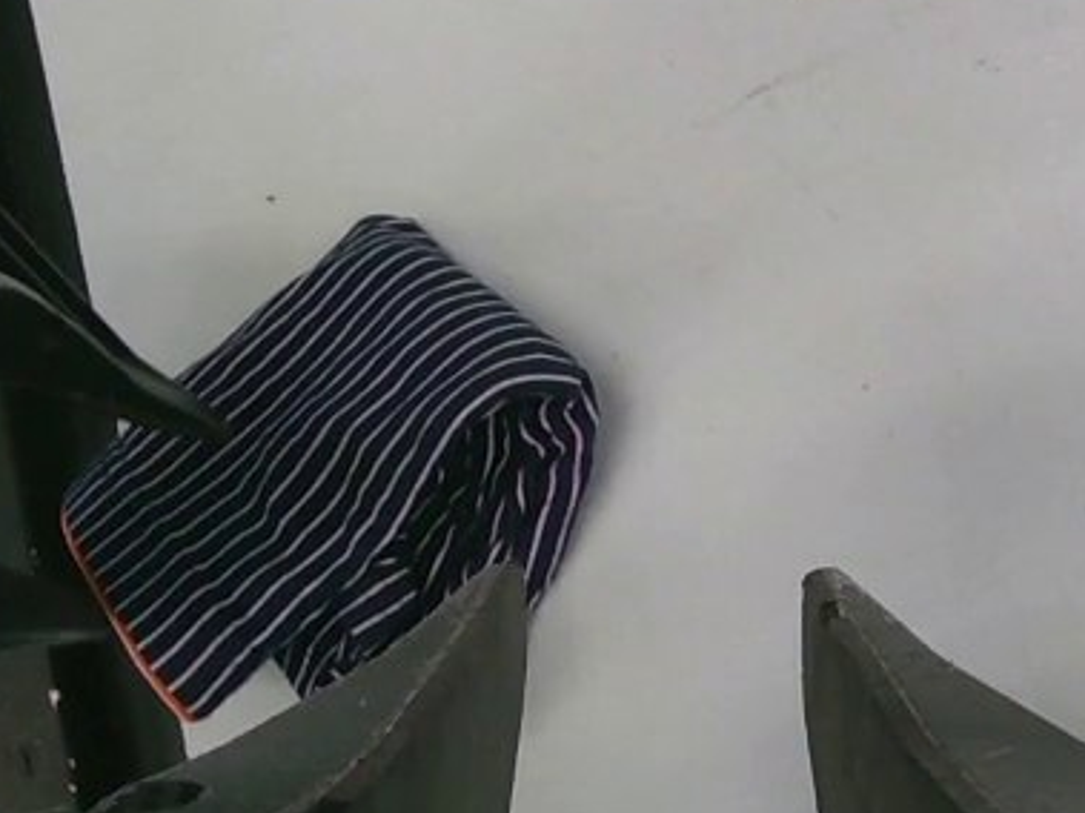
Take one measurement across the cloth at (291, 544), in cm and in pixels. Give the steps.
Physical size ≈ 13.1 cm
Endpoints: (145, 670), (540, 331)
Apparent size = √((540 - 145)² + (670 - 331)²) = 521 px
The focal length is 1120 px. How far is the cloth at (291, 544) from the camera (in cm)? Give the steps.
Depth = focal length × physical size / apparent size = 1120 × 13.1 / 521 = 28.2 cm
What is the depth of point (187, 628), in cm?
28.2
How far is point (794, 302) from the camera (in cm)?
31.6
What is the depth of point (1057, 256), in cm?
30.4
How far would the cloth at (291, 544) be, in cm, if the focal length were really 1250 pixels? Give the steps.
Depth = focal length × physical size / apparent size = 1250 × 13.1 / 521 = 31.4 cm
